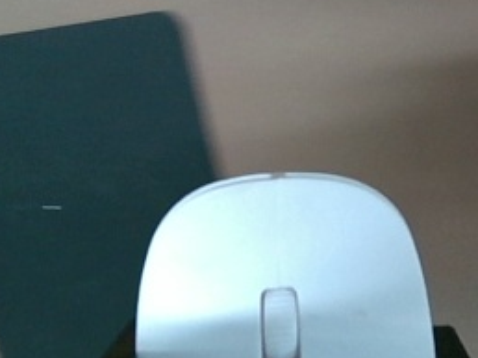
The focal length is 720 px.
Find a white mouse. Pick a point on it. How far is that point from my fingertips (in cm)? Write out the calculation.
Where the fingertips would meet: pixel (292, 356), depth ≈ 16.4 cm
White mouse: pixel (284, 340), depth ≈ 13.8 cm
Forward = object depth - fingertip depth = 13.8 - 16.4 = -2.6 cm
Right of the fingertips ≈ 0.0 cm
Down from the fingertips ≈ -1.3 cm
Total distance = sqrt(forward^2 + right^2 + down^2) = sqrt((-2.6)^2 + 0.0^2 + (-1.3)^2) = 2.9 cm
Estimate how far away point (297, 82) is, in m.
0.343
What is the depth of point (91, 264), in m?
0.390
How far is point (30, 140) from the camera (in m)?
0.371
